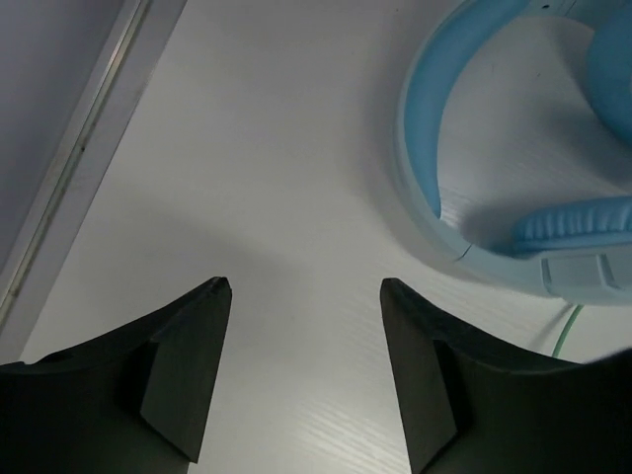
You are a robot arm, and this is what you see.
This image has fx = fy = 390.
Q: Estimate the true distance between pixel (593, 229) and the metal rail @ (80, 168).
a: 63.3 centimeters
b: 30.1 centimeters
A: b
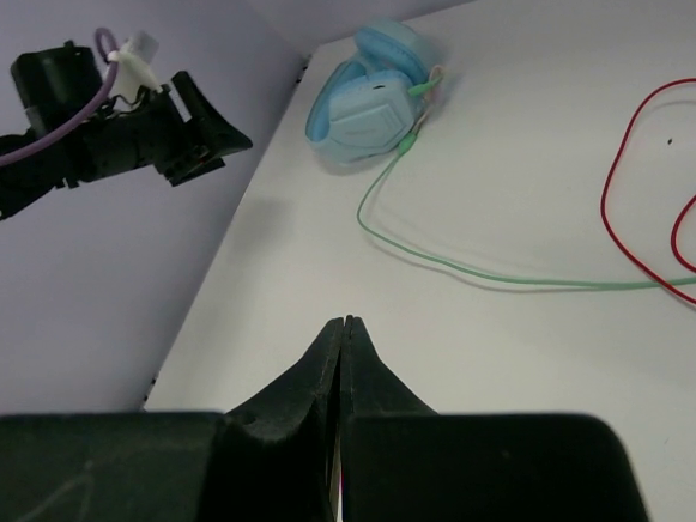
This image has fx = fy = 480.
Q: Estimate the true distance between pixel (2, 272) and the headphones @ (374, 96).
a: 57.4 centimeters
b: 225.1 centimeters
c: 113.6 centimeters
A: a
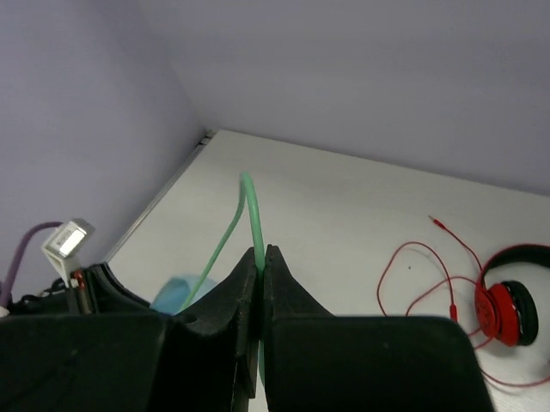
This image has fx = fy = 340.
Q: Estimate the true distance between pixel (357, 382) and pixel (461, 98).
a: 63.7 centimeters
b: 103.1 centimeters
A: a
